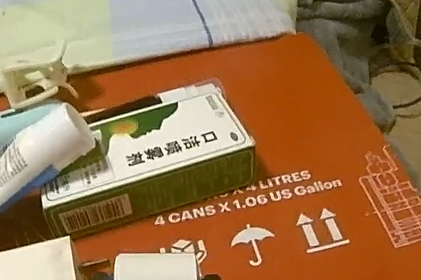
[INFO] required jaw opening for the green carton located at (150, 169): 6 centimeters
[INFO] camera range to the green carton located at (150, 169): 26 centimeters
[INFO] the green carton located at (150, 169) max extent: 11 centimeters
